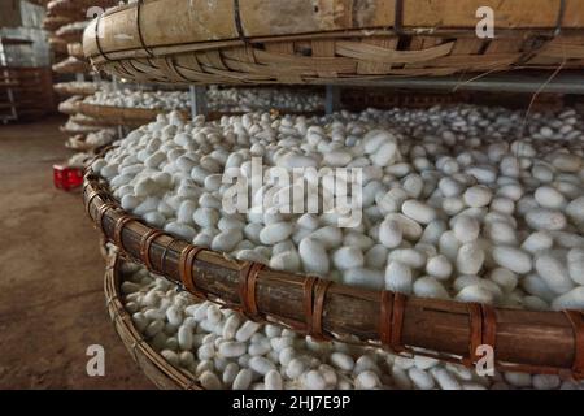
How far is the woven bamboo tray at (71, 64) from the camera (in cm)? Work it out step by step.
Endpoints: (51, 67), (90, 65)
True size ≈ 25.5 cm
Apparent size = √((90 − 51)² + (67 − 65)²) = 39 px
Focal length ≈ 400 px
Distance = focal length × true size / apparent size = 400 × 25.5 / 39 = 261.5 cm
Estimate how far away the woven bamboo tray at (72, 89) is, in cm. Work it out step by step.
Endpoints: (53, 87), (97, 88)
True size ≈ 30.4 cm
Apparent size = √((97 − 53)² + (88 − 87)²) = 44 px
Distance = focal length × true size / apparent size = 400 × 30.4 / 44 = 276.4 cm
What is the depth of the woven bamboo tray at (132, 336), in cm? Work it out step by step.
Endpoints: (105, 255), (190, 389)
True size ≈ 23.4 cm
Apparent size = √((190 − 105)² + (389 − 255)²) = 159 px
Distance = focal length × true size / apparent size = 400 × 23.4 / 159 = 58.9 cm
